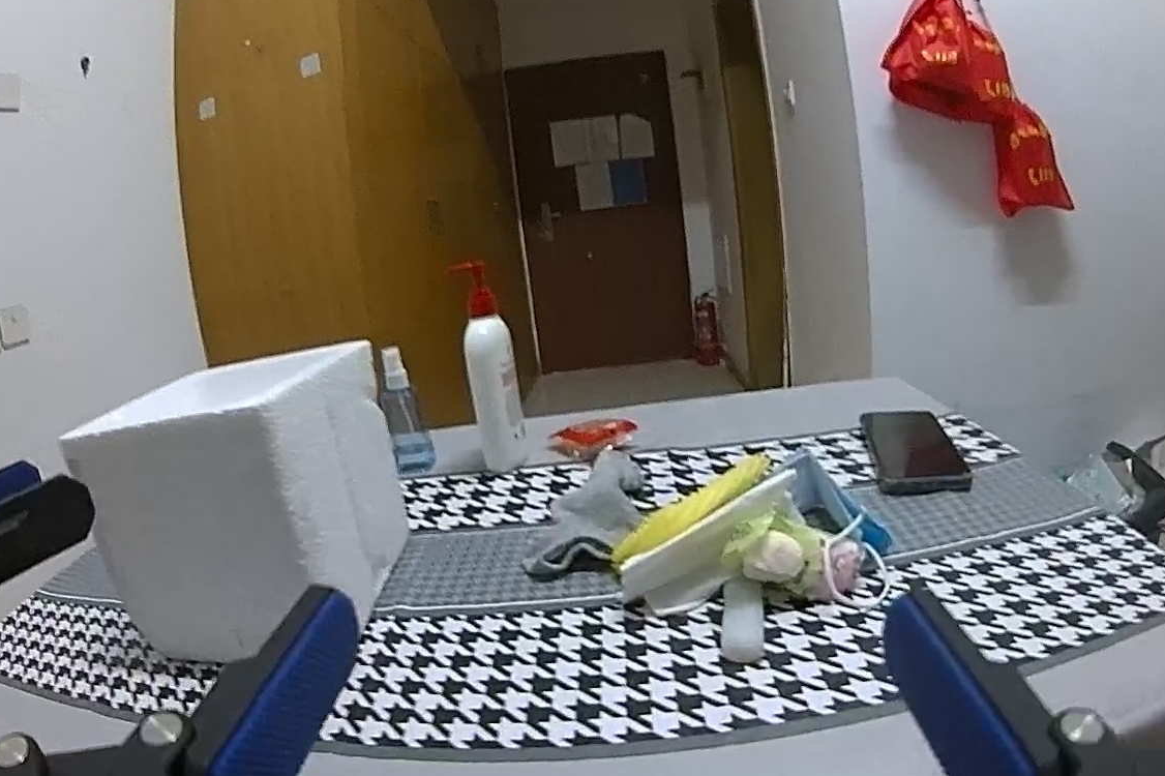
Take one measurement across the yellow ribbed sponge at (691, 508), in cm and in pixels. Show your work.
Actual size ≈ 12.6 cm
Endpoints: (612, 557), (771, 460)
Size in pixels = √((771 - 612)² + (557 - 460)²) = 186 px
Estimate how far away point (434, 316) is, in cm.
213.2
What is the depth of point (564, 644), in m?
0.341
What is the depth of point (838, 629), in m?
0.321
